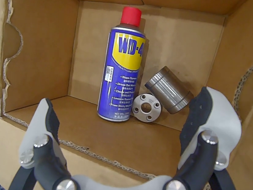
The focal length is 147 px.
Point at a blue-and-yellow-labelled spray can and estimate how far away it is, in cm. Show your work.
Location: (123, 69)
Opposite edges: (114, 122), (132, 7)
Apparent size = √((132 − 114)² + (122 − 7)²) = 116 px
True size ≈ 19.6 cm
Distance from the camera = focal length × true size ÷ apparent size = 147 × 19.6 ÷ 116 = 24.8 cm
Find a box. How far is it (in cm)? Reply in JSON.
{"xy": [37, 35], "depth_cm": 24.0}
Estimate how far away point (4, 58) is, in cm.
20.5
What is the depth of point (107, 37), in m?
0.31
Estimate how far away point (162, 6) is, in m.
0.25
